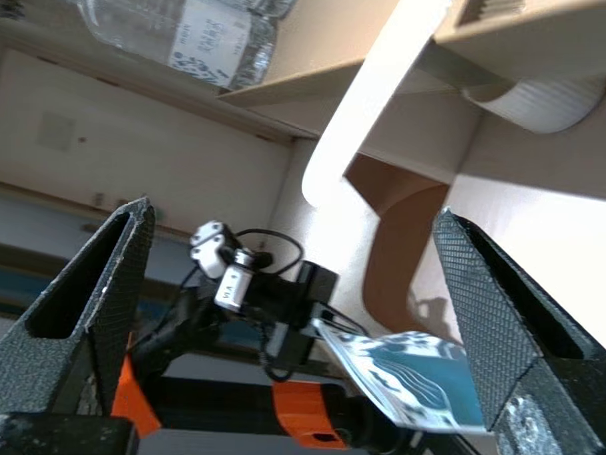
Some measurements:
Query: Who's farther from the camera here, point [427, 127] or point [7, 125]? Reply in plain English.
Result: Between point [427, 127] and point [7, 125], the more distant from the lens is point [7, 125].
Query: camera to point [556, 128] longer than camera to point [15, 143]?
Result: No.
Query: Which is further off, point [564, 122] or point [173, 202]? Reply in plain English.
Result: Between point [564, 122] and point [173, 202], the greater distance from the camera belongs to point [173, 202].
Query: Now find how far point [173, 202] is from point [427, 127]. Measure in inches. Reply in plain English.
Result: In the real scene, point [427, 127] and point [173, 202] are separated by 89 inches, point to point.
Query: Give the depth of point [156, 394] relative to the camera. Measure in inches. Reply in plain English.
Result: The depth of point [156, 394] is 23 inches.
